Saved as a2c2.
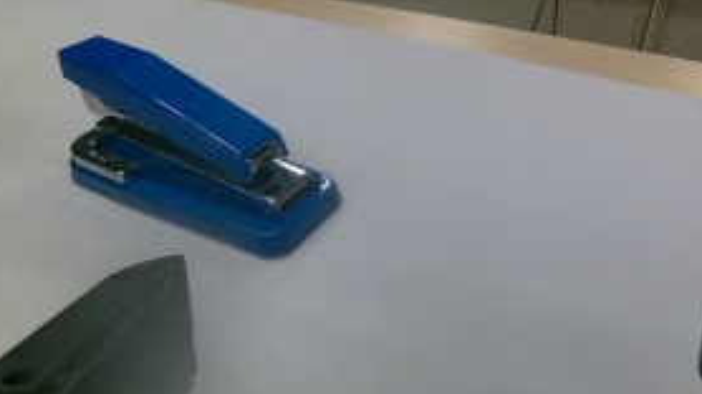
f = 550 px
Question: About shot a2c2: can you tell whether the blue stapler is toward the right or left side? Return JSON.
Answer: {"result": "left"}

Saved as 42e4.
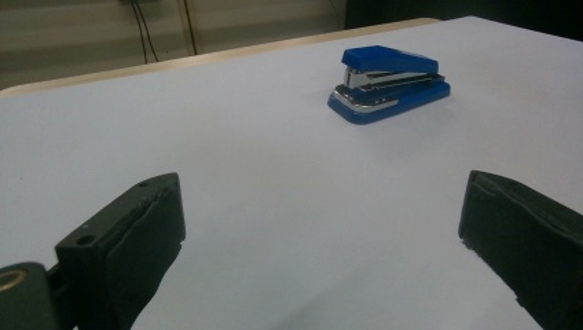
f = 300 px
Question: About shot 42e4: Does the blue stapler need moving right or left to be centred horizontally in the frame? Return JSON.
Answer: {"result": "left"}

